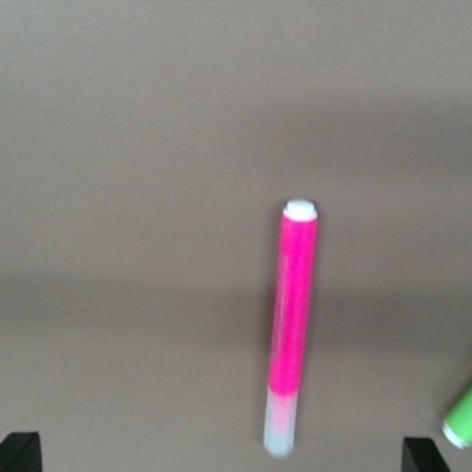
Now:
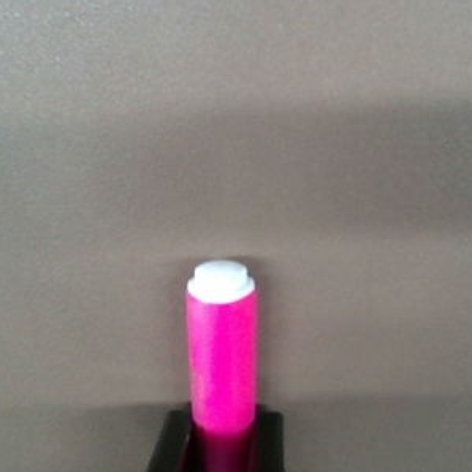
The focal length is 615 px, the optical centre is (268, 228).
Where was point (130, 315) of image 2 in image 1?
[244, 218]
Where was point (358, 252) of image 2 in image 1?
[370, 191]
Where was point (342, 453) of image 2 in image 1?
[352, 302]
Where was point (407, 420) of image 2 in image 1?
[389, 286]
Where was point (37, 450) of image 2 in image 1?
[182, 291]
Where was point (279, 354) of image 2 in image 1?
[323, 244]
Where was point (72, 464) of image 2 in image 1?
[200, 301]
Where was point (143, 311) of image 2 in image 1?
[251, 216]
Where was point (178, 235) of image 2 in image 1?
[275, 175]
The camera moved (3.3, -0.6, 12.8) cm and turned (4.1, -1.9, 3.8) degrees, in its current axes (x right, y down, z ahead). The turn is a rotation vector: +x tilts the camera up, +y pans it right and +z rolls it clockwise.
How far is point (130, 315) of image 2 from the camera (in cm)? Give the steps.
In image 1: (244, 218)
Lens distortion: small
With the camera's turn undone = (244, 218) rotated by (-4.1, 1.9, -3.8) degrees = (265, 263)
Disparity in x = 265 - 130 = 135 px
Pixels from centre = 265 - 268 = -3 px
Depth = (focal length · move right - pixels from centre · move ahead) / disparity = (615 · 3.3 - (-3) · 12.8) / 135 = (2029.5 - (-38.4)) / 135 = 2067.9 / 135 = 15.3 cm
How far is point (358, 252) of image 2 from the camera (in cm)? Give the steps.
In image 1: (370, 191)
Lens distortion: small
With the camera's turn undone = (370, 191) rotated by (-4.1, 1.9, -3.8) degrees = (390, 228)
Disparity in x = 390 - 358 = 32 px
Pixels from centre = 390 - 268 = 122 px
Depth = (focal length · move right - pixels from centre · move ahead) / disparity = (615 · 3.3 - 122 · 12.8) / 32 = (2029.5 - 1561.6) / 32 = 467.9 / 32 = 14.6 cm
